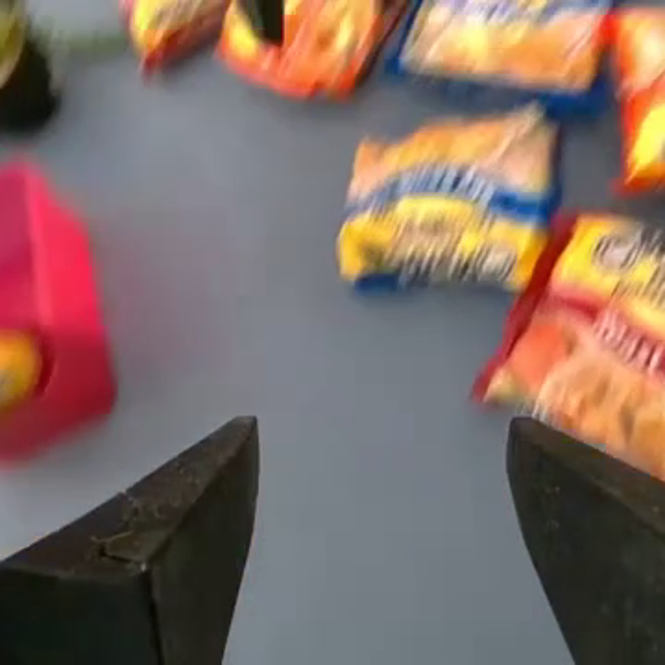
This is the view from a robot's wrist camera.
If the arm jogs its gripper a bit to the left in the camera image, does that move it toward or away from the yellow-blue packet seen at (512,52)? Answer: away from
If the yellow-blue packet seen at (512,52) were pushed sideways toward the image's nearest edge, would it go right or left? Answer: right
